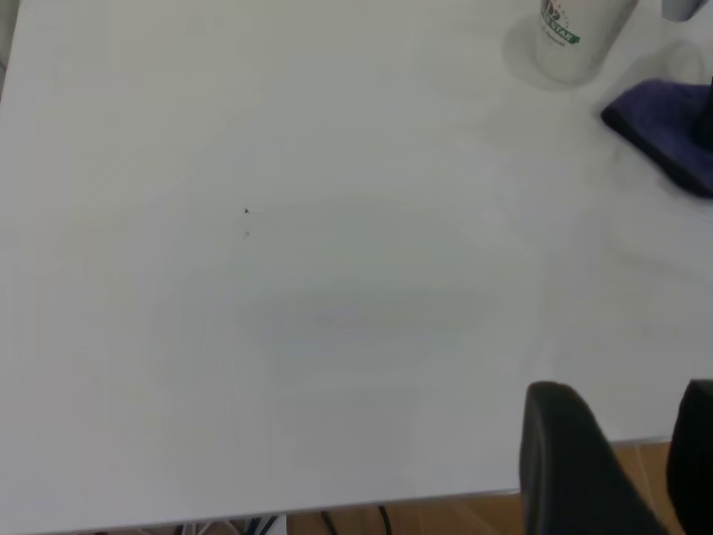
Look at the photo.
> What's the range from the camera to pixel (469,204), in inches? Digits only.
21.6
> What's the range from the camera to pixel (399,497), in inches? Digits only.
17.8
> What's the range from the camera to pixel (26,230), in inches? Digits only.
21.7
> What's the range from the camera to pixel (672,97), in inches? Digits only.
22.8
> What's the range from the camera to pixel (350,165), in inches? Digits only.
22.4
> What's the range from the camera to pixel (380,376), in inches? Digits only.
19.3
